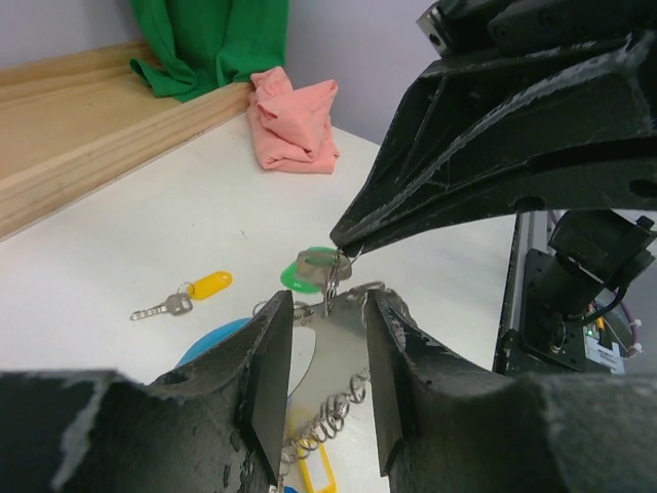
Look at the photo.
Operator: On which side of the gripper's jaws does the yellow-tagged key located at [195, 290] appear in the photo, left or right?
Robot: Left
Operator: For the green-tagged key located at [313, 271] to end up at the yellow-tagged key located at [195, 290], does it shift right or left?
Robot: Left
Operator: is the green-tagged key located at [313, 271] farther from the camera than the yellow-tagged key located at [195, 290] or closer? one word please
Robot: Closer
